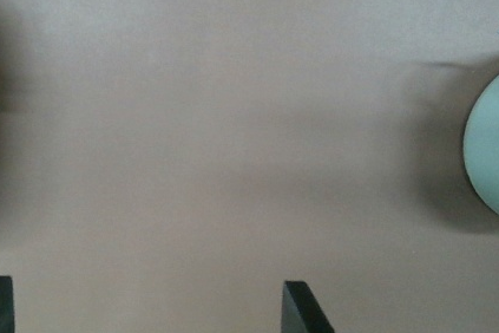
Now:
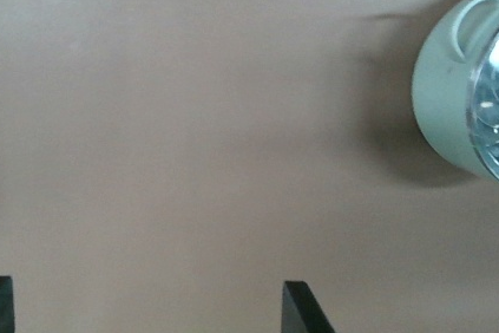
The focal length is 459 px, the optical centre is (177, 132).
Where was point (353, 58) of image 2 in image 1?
[411, 100]
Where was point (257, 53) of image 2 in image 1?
[322, 84]
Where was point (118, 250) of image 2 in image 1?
[161, 255]
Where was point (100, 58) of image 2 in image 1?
[174, 69]
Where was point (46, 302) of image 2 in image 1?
[82, 297]
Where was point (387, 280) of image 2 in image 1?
[416, 318]
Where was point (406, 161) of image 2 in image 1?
[449, 204]
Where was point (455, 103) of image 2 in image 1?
out of view
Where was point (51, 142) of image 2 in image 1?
[114, 142]
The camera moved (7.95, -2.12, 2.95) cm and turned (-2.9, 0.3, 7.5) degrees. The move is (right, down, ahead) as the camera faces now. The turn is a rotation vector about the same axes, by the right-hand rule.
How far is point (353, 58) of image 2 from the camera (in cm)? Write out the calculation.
Match in image 1: (411, 100)
Lens distortion: small
Without the rotation = (411, 100) rotated by (2.9, -0.3, -7.5) degrees = (402, 46)
Shift in x = 402 − 353 = 49 px
Pixels from centre = 402 − 177 = 225 px
Depth = (focal length × move right − pixels from centre × move ahead) / shift = (459 × 7.95 − 225 × 2.95) / 49 = (3649.05 − 663.75) / 49 = 2985.3 / 49 = 60.9 cm
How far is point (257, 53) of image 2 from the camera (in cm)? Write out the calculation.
Match in image 1: (322, 84)
Lens distortion: small
Without the rotation = (322, 84) rotated by (2.9, -0.3, -7.5) degrees = (311, 42)
Shift in x = 311 − 257 = 54 px
Pixels from centre = 311 − 177 = 134 px
Depth = (focal length × move right − pixels from centre × move ahead) / shift = (459 × 7.95 − 134 × 2.95) / 54 = (3649.05 − 395.3) / 54 = 3253.75 / 54 = 60.3 cm
